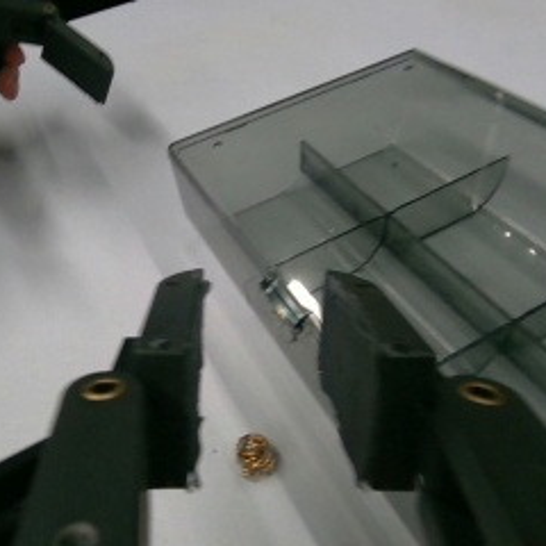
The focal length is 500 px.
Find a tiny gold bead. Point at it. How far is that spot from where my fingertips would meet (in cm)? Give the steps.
Where the fingertips would meet: pixel (252, 301), depth ≈ 11.2 cm
Tiny gold bead: pixel (255, 451), depth ≈ 15.1 cm
Forward = object depth - fingertip depth = 15.1 - 11.2 = 3.9 cm
Right of the fingertips ≈ 0.4 cm
Down from the fingertips ≈ 4.8 cm
Total distance = √(forward² + right² + down²) = √(3.9² + 0.4² + 4.8²) = 6.2 cm
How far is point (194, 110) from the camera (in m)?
0.307
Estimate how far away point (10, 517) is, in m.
0.064
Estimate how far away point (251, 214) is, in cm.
23.3
